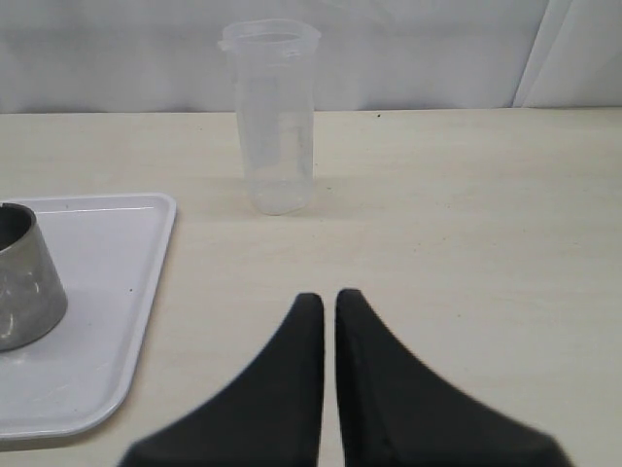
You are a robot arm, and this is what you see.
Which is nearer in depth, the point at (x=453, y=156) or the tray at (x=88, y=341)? The tray at (x=88, y=341).
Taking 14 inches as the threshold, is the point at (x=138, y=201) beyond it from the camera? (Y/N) Y.
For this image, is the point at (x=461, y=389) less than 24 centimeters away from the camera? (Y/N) N.
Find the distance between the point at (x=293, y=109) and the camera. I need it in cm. 43.1 centimeters.
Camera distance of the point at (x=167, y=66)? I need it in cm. 68.7 centimeters.
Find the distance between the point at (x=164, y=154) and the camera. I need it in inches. 24.1 inches.
